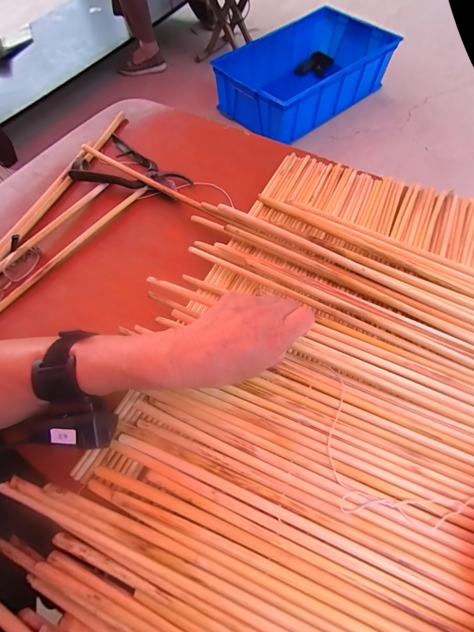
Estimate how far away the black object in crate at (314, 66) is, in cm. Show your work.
Edge pixels: (297, 65), (332, 65)
True span parallel to the image plane ~ 16.7 cm
Span in pixels = 332 - 297 = 35 px
Focal length ~ 260 px
Depth = focal length * true span / span in pixels = 260 * 16.7 / 35 = 124.1 cm
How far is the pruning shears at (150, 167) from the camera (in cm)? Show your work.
Edge pixels: (71, 166), (193, 183)
True span parallel to the image plane ~ 20.1 cm
Span in pixels = sqrt((193 - 71)**2 + (183 - 166)**2) = 123 px
Depth = focal length * true span / span in pixels = 260 * 20.1 / 123 = 42.5 cm
